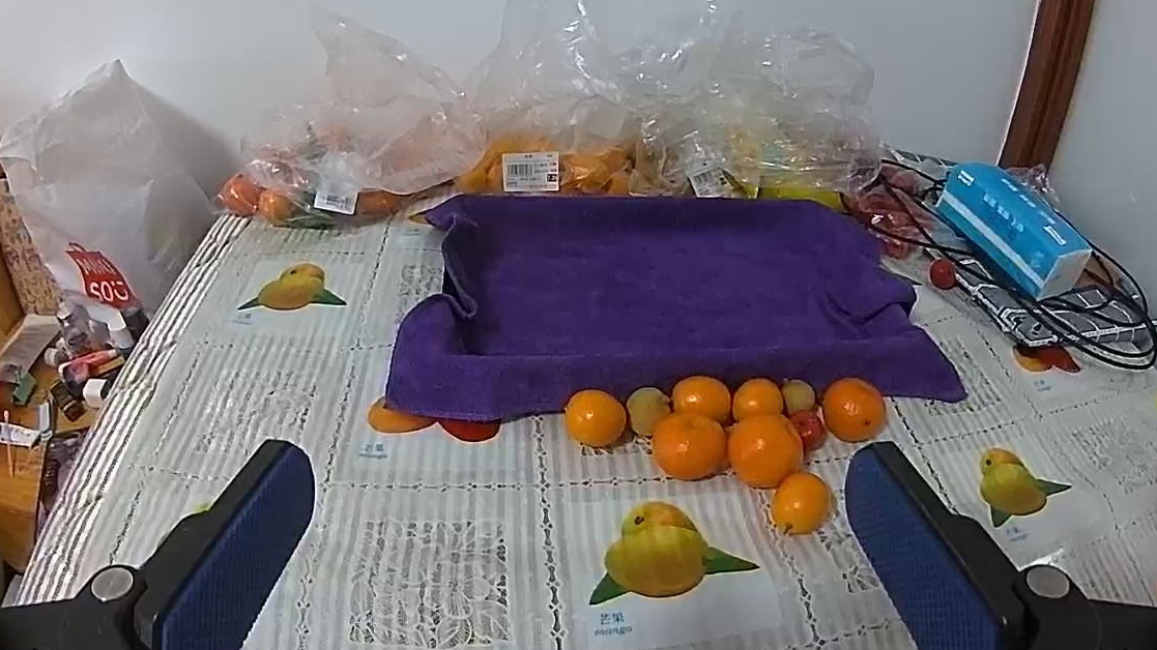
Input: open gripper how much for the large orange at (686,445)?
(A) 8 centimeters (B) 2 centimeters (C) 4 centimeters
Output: C
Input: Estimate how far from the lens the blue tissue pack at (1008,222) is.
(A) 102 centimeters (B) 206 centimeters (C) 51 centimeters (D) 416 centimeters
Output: C
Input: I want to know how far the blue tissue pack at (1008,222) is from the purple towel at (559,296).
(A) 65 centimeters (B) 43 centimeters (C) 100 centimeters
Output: B
